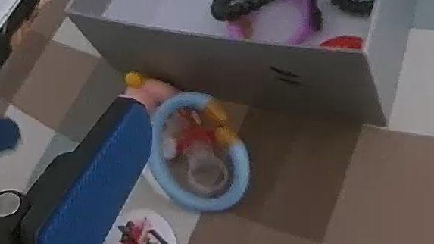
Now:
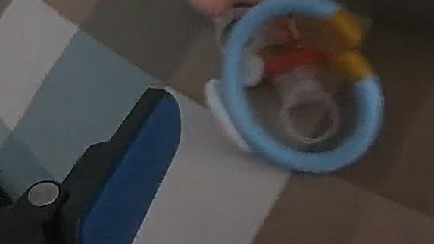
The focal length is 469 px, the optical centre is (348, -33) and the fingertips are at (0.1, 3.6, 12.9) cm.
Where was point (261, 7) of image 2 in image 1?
[166, 104]
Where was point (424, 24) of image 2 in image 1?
[280, 105]
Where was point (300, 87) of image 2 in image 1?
[198, 155]
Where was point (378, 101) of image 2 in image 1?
[245, 159]
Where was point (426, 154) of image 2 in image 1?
[287, 193]
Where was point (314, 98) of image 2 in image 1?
[211, 162]
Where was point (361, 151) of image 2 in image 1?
[241, 194]
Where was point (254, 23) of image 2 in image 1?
[163, 115]
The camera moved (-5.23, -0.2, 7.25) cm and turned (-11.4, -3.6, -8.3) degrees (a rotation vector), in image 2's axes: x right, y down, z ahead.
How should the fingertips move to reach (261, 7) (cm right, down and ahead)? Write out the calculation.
In image 1: (166, 104)
Lens distortion: too large to triangulate
Depth by eye: about 14.8 cm
Right of the camera = (x - centre x) * depth / focal length = (261 - 348) * 14.8 / 469 = -2.7 cm
Down from the camera = (y - centre y) * depth / focal length = (7 - (-33)) * 14.8 / 469 = 1.3 cm
Offset = (right, down, depth) - fingertips = (-2.7, 1.3, 14.8) - (0.1, 3.6, 12.9) = (-2.8, -2.3, 1.9) cm
Would closing now pinch that exact spot? no
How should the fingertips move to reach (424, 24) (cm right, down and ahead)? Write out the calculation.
In image 1: (280, 105)
Lens distortion: small
Corrected for the turn = (280, 105) rotated by (11.4, 3.6, 8.3) degrees = (300, -1)
Parallax in x = 300 - 424 = -124 px
Pixels from centre = 300 - 348 = -48 px
Depth = (focal length * move right - pixels from centre * move ahead) / parallax = (469 * (-5.23) - (-48) * 7.25) / (-124) = (-2452.87 - (-348)) / (-124) = -2104.87 / (-124) = 17.0 cm
Right of the camera = (x - centre x) * depth / focal length = (424 - 348) * 17.0 / 469 = 2.8 cm
Down from the camera = (y - centre y) * depth / focal length = (24 - (-33)) * 17.0 / 469 = 2.1 cm
Offset = (right, down, depth) - fingertips = (2.8, 2.1, 17.0) - (0.1, 3.6, 12.9) = (2.7, -1.5, 4.1) cm
Would closing now pinch that exact spot? no
